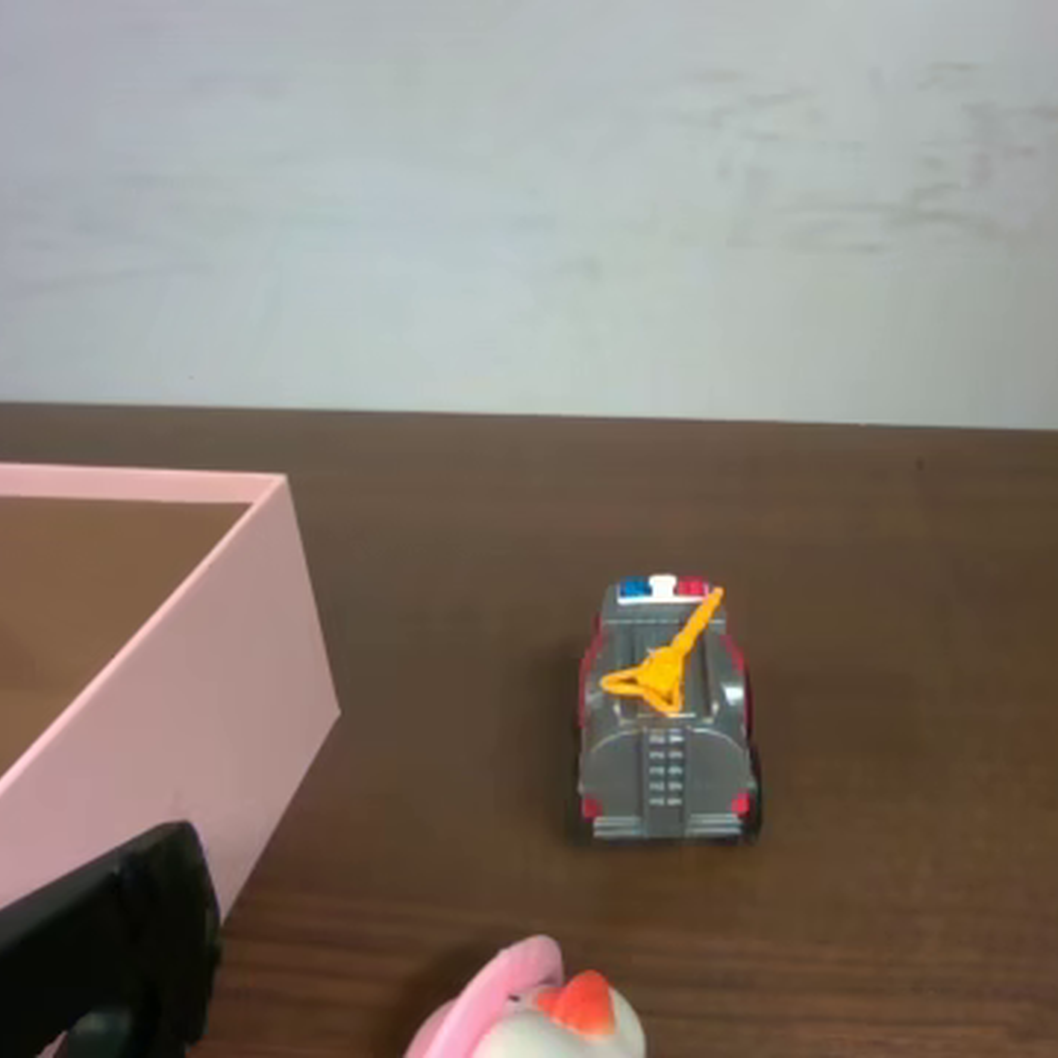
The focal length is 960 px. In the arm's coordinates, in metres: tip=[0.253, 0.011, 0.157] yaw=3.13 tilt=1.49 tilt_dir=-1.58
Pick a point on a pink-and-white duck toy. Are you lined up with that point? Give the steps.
Pink-and-white duck toy: pixel (524, 1015)
Where the gripper would land if it went straight down: below the image
Error right in the image ≈ -0.033 m
Error up in the image ≈ 0.071 m
Image right, in the arm's axes = (cos(yaw), sin(yaw)) = (cos(3.13), sin(3.13)) = (-1.000, 0.012)
Image up, in the arm's axes = (-sin(yaw), cos(yaw)) = (-0.012, -1.000)
Move = error right × image right + error up × image up = -0.033 × (-1.000, 0.012) + 0.071 × (-0.012, -1.000) = (0.032, -0.071) m
Goal = tip + move = (0.253, 0.011) + (0.032, -0.071) = (0.285, -0.060) m
Length of the move = √(0.032² + (-0.071)²) = 0.078 m
Lined up (within 0.02 m)? 0.078 ≥ 0.02, so no
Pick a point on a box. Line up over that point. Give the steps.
Box: pixel (36, 680)
Where the gripper would land if it went straight down: below the image
Error right in the image ≈ -0.246 m
Error up in the image ≈ 0.224 m
Image right, in the arm's axes = (cos(yaw), sin(yaw)) = (cos(3.13), sin(3.13)) = (-1.000, 0.012)
Image up, in the arm's axes = (-sin(yaw), cos(yaw)) = (-0.012, -1.000)
Move = error right × image right + error up × image up = -0.246 × (-1.000, 0.012) + 0.224 × (-0.012, -1.000) = (0.243, -0.227) m
Goal = tip + move = (0.253, 0.011) + (0.243, -0.227) = (0.496, -0.216) m
Length of the move = √(0.243² + (-0.227)²) = 0.333 m
Lined up already (within 0.02 m)? 0.333 ≥ 0.02, so no
